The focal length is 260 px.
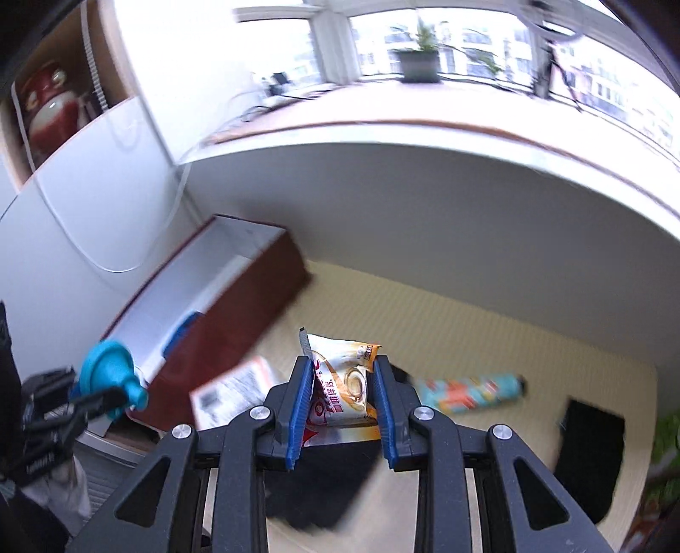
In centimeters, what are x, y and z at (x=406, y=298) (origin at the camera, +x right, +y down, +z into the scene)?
(8.1, 0.5, 32.4)

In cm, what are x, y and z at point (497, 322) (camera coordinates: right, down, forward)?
(18.5, 3.3, 27.3)

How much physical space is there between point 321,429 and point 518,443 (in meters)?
0.082

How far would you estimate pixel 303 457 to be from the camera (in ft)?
0.681

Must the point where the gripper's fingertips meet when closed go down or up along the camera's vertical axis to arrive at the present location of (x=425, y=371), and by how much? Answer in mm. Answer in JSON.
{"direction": "down", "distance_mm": 44}

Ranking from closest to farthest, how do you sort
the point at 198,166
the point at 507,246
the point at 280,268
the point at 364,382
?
the point at 364,382, the point at 507,246, the point at 280,268, the point at 198,166

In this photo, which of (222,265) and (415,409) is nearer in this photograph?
(415,409)

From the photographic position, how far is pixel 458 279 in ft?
0.912

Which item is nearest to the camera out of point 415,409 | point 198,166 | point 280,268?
point 415,409

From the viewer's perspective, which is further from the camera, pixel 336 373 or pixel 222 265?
pixel 222 265

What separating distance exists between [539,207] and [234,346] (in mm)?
365

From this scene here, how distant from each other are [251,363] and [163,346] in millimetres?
227

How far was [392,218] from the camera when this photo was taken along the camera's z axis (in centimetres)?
26.7

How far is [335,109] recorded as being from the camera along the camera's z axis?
0.320 meters

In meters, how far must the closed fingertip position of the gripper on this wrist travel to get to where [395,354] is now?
0.164

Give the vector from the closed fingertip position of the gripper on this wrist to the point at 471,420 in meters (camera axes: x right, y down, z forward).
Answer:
(0.126, 0.086, 0.084)

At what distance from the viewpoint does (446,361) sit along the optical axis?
26.0 cm

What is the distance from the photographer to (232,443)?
2.43 inches

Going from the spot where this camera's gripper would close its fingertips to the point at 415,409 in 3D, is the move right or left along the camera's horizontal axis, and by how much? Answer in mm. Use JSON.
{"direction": "right", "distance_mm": 23}

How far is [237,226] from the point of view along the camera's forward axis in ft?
1.254

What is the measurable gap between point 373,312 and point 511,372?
181 millimetres

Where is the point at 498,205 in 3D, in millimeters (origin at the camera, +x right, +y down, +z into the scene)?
(134, -76, 186)

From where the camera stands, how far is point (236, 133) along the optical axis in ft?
1.170

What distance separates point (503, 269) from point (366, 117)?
0.227 meters

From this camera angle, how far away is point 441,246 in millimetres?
258

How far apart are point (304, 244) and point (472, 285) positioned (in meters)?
0.247

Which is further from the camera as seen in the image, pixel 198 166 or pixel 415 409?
pixel 198 166
